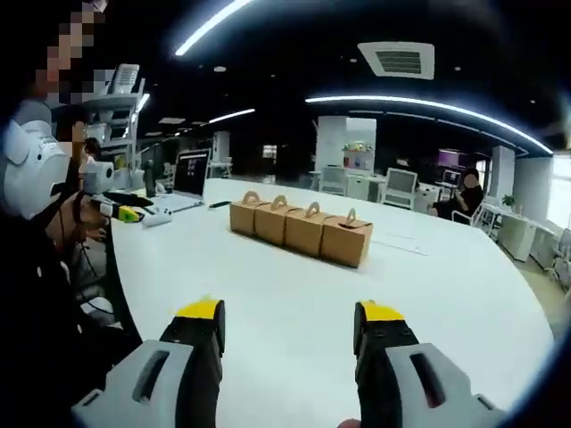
Is the camera more than 10 ft away from the spot at pixel (326,124)? Yes or no?

Yes

Using depth, how far is the spot at pixel (373,91) from the spot at pixel (326,124)? [feet] Number only.

7.5

Tell which is farther away: the spot at pixel (373,91) or the spot at pixel (267,261).

spot at pixel (373,91)

How far would I have to move to get from the spot at pixel (220,124) to the spot at pixel (261,266) in a straight line? [feet] Number only.

19.8

From where this photo was taken, how far away is the spot at pixel (261,266)? [feet] Number only.

1.3

